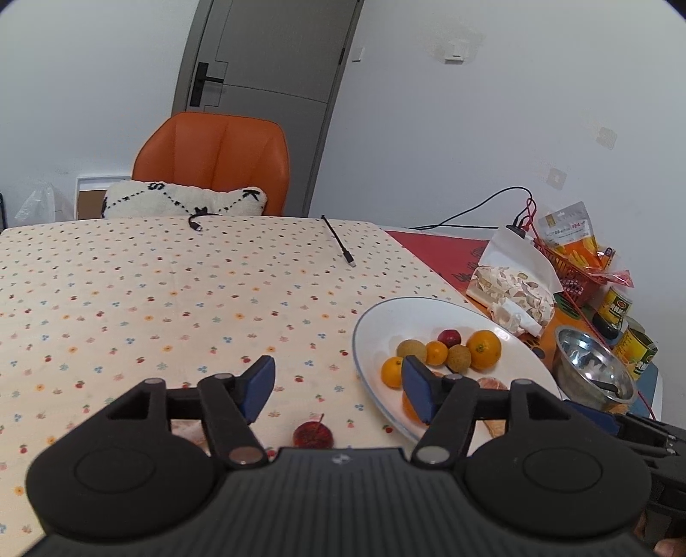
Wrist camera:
lens-to-point at (415, 103) distance	113.7 cm
the point at (222, 228)/the point at (455, 120) farther from lens	the point at (455, 120)
nearest to cam (the point at (385, 284)|the point at (362, 205))	the point at (385, 284)
Distance (the point at (455, 120), the point at (377, 154))	46.0 cm
viewer distance to the point at (377, 154)	137.4 cm
dist the point at (362, 205) to the point at (415, 103)	55.2 cm
camera-to-point at (393, 198) distance	130.5 cm
